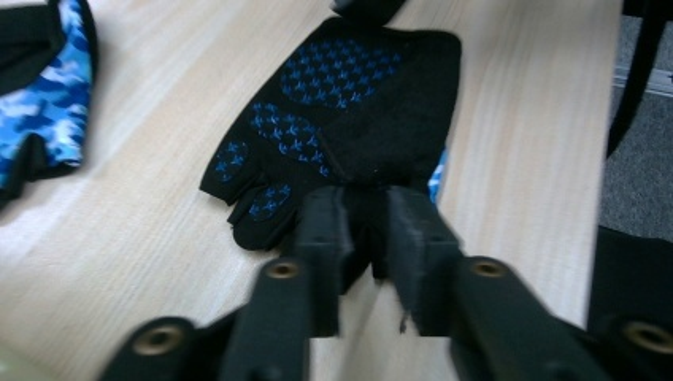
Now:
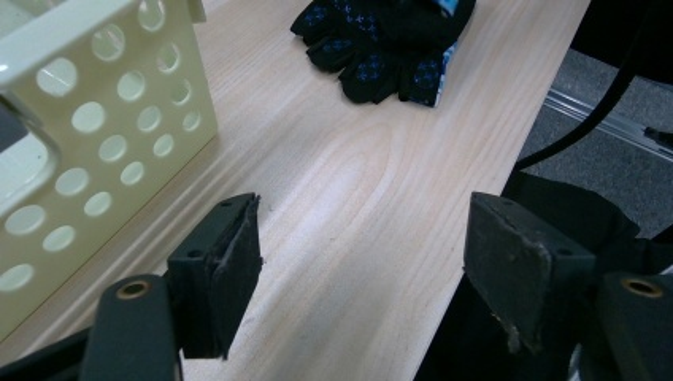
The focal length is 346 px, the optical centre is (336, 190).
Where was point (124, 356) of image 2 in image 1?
on the gripper
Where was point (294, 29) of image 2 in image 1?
[204, 187]
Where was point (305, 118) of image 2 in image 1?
hidden
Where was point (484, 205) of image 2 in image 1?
on the gripper
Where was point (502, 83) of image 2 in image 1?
[524, 201]
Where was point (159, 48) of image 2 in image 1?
out of view
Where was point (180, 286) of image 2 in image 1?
on the gripper
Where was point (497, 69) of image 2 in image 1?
[511, 175]
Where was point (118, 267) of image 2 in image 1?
out of view
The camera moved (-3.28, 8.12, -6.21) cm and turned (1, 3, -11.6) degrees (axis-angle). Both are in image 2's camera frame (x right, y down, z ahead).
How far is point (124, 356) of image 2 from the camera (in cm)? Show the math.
In image 1: it moves with the camera, so can't triangulate
Depth ≈ 4.8 cm
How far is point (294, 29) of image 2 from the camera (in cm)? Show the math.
In image 1: (204, 187)
Lens distortion: small
With the camera's turn undone = (204, 187) rotated by (-1, -3, 11.6) degrees = (186, 164)
Parallax in y = 164 - 29 = 135 px
Pixels from centre = 164 - 190 = -26 px
Depth = (focal length · move down - pixels from centre · move ahead) / parallax = (346 · 8.12 - (-26) · (-6.21)) / 135 = (2809.52 - 161.46) / 135 = 2648.06 / 135 = 19.6 cm
